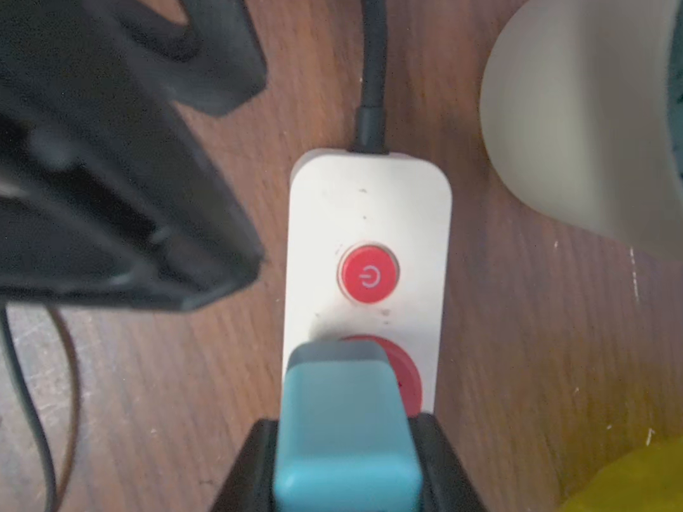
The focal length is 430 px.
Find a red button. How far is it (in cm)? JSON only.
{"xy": [367, 275], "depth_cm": 12.2}
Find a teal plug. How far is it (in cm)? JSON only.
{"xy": [342, 441], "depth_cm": 7.7}
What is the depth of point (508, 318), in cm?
16.1
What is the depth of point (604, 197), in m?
0.10
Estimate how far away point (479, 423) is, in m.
0.16
